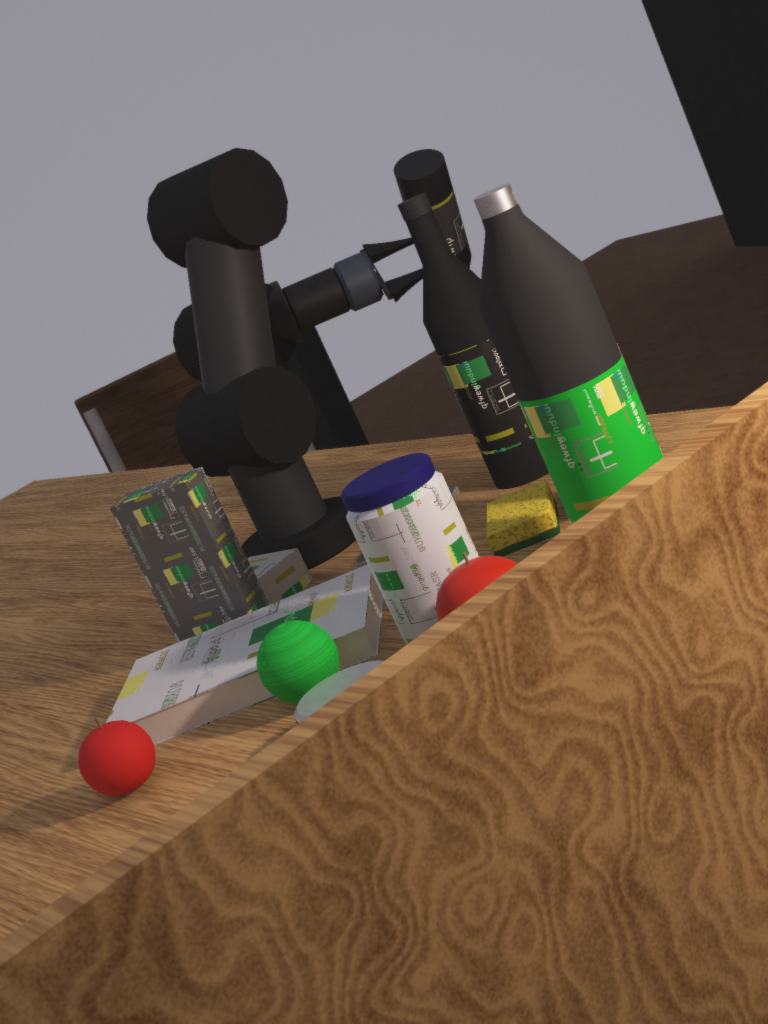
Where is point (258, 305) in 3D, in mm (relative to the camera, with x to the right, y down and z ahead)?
(-130, -213, 1656)

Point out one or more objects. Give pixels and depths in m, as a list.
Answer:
- sponge (521,519): 1.418 m
- bottle (560,358): 1.209 m

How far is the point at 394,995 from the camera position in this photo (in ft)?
2.311

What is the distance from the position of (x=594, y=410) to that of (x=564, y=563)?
0.471 meters

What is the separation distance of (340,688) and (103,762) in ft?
0.679

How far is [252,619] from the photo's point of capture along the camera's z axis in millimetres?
1477

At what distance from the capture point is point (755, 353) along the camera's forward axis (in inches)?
186.03

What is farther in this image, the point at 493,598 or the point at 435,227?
the point at 435,227

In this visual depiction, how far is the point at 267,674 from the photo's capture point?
1271 millimetres

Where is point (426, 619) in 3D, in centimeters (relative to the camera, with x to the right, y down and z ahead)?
(3.4, 8.5, 127.2)

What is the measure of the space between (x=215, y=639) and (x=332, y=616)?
0.142m

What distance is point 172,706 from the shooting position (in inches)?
53.14

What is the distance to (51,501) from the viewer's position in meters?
2.715

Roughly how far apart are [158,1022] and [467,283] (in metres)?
1.032

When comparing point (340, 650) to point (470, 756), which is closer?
point (470, 756)

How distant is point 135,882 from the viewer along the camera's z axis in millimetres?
636

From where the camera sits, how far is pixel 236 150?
5.365ft

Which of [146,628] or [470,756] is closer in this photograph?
[470,756]
